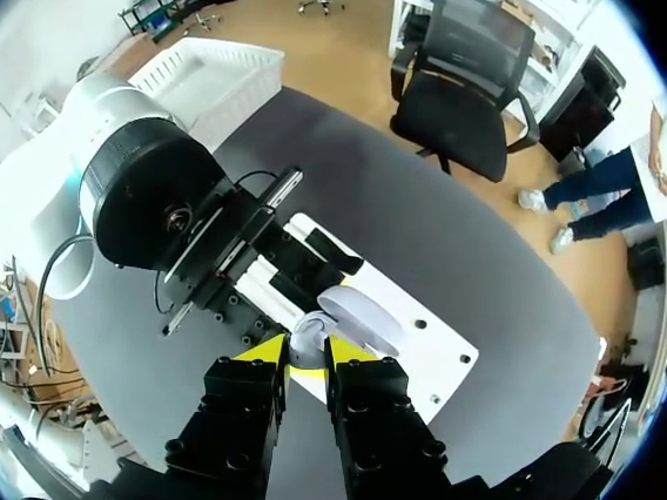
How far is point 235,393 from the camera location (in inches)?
2.67

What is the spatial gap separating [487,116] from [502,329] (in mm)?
951

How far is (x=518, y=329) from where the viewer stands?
0.272m

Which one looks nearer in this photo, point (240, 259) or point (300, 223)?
point (240, 259)

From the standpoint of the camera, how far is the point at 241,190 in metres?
0.136

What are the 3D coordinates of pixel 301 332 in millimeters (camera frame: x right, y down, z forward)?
(-14, 38, 109)

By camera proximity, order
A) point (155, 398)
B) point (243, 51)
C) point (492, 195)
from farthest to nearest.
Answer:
point (492, 195) > point (243, 51) > point (155, 398)

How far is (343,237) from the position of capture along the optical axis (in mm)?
303

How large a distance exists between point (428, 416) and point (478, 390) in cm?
8.0

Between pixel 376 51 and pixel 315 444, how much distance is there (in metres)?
2.218

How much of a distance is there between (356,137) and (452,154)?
0.609m

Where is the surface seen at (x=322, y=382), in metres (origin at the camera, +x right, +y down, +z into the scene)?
(-0.011, 0.151, 0.256)

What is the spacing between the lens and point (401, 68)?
2.127 feet

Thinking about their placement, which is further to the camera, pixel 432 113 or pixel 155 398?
pixel 432 113

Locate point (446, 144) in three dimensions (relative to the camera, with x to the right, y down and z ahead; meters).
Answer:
(0.408, -0.369, 0.762)

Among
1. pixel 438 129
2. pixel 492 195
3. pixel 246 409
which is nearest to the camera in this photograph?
pixel 246 409

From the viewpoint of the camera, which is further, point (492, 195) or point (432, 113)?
point (492, 195)

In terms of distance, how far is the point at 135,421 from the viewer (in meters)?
0.227

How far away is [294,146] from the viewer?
337mm

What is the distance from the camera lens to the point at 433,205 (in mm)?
315

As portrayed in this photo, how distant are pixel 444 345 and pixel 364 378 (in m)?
0.236

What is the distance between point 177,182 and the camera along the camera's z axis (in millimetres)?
87

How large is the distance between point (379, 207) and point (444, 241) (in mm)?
96
